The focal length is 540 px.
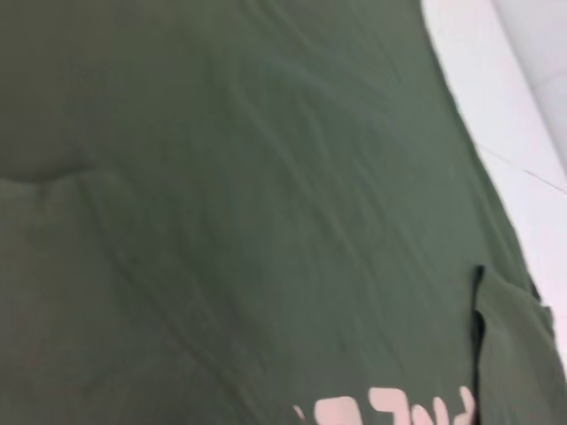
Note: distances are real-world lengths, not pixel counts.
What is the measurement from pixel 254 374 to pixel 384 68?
1.119ft

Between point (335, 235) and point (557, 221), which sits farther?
point (557, 221)

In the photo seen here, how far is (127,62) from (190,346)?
0.143m

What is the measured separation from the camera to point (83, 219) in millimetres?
214

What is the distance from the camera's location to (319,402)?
257 millimetres

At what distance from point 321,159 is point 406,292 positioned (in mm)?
103

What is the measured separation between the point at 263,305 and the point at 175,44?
152 mm

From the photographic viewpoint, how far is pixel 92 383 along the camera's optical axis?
7.38 inches

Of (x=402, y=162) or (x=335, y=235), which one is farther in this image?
(x=402, y=162)

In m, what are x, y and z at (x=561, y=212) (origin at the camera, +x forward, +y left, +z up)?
(0.686, -0.357, 0.004)

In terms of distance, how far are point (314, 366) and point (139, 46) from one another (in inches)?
7.28

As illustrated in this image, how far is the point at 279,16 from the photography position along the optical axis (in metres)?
0.398

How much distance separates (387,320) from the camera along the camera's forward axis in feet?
1.065

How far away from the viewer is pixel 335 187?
13.76 inches

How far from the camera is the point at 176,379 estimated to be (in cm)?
21.1

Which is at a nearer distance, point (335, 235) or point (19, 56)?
point (19, 56)

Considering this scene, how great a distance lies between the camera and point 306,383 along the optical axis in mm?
257

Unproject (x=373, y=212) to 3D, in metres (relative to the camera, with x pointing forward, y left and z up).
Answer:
(0.368, -0.065, 0.002)

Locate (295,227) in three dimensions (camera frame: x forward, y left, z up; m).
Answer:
(0.303, -0.010, -0.006)

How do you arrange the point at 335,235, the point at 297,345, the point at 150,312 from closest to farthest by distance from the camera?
1. the point at 150,312
2. the point at 297,345
3. the point at 335,235

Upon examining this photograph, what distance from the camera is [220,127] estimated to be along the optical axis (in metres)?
0.296

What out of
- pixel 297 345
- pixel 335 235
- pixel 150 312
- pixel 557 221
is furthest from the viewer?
pixel 557 221

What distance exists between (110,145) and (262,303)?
0.333 feet
